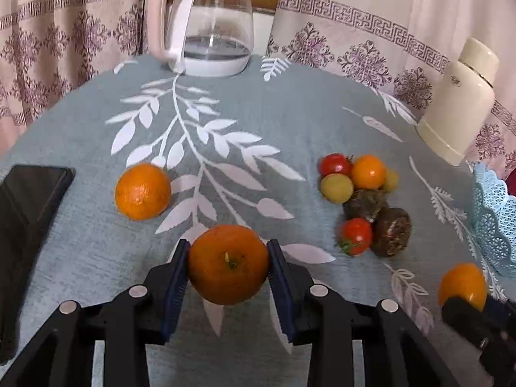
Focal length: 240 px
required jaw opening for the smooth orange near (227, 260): 1.4 inches
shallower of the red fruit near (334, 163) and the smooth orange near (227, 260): the smooth orange
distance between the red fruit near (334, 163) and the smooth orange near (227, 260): 6.0 inches
